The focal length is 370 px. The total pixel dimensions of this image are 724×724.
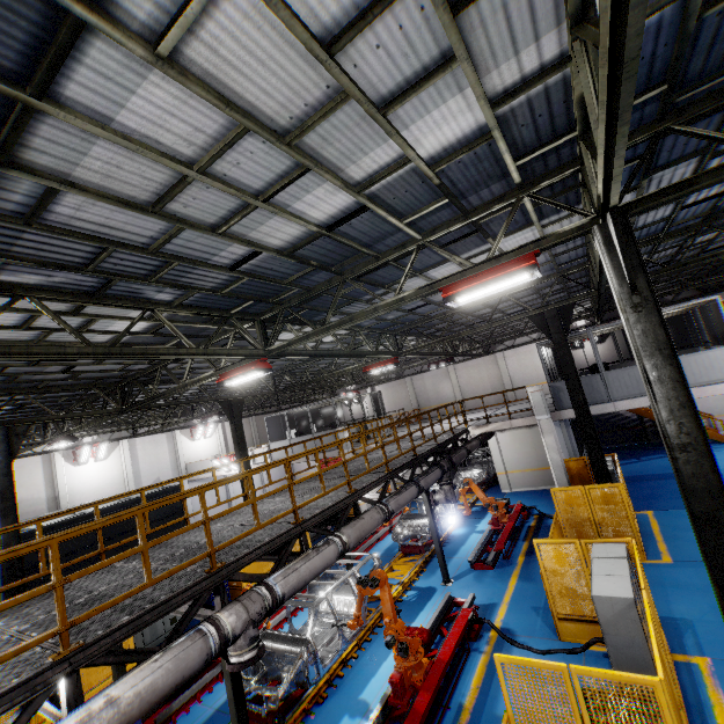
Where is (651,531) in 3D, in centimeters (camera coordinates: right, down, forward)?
(973, 568, 1256)

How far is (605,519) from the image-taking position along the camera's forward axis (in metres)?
11.4

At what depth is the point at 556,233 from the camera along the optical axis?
598 centimetres

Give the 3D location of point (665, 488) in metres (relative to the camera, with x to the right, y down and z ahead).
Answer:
(12.88, 5.35, 15.86)

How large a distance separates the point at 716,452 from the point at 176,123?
2588 centimetres

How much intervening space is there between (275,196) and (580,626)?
10679 millimetres

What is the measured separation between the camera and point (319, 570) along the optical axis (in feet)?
23.1

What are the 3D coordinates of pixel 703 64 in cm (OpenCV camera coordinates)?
(407, -354, 442)

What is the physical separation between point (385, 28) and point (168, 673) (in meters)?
7.28

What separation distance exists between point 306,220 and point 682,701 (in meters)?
10.3

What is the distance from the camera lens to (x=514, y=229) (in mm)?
8105

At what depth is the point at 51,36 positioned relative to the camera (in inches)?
102

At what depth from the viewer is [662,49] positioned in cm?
404

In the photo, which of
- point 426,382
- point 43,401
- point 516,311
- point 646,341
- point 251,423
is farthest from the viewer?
point 251,423

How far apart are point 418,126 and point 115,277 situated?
511 centimetres

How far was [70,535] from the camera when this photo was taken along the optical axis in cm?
460

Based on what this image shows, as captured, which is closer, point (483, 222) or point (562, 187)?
point (562, 187)

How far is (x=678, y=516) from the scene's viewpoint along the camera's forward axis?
13.2 metres

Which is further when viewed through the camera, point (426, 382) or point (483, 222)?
point (426, 382)

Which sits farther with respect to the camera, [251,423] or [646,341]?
[251,423]

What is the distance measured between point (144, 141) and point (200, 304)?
4.75 metres

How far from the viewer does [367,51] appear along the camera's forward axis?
326cm

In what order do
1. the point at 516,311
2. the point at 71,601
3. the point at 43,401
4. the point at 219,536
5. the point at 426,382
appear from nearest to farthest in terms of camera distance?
the point at 71,601 < the point at 219,536 < the point at 43,401 < the point at 516,311 < the point at 426,382
